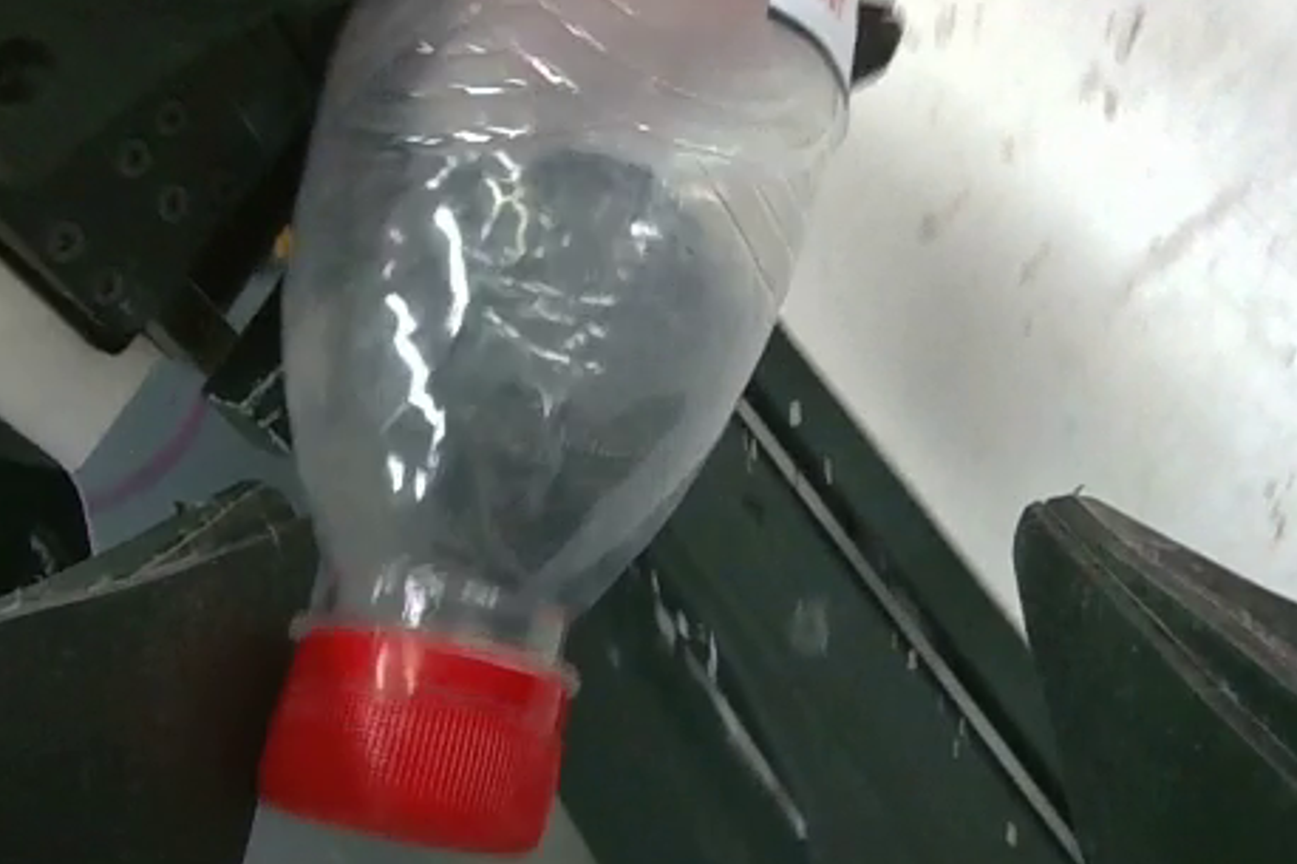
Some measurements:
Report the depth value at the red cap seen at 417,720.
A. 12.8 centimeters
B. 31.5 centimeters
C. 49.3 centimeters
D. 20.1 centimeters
A.
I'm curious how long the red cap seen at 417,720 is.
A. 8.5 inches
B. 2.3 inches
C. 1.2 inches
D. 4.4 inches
C.
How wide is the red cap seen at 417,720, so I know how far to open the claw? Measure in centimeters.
2.0 centimeters.
